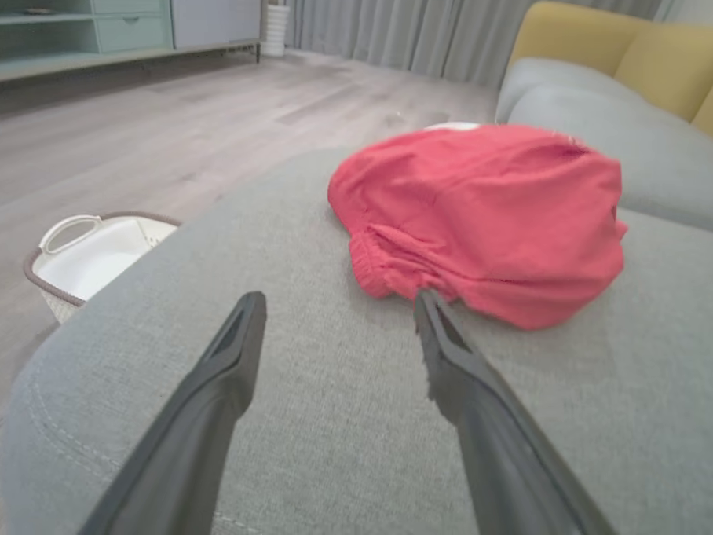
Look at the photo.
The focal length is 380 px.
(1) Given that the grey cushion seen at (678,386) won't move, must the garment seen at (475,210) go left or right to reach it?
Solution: Right.
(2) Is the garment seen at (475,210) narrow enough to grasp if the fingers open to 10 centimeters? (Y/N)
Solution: N.
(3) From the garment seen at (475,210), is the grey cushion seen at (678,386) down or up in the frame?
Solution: Down.
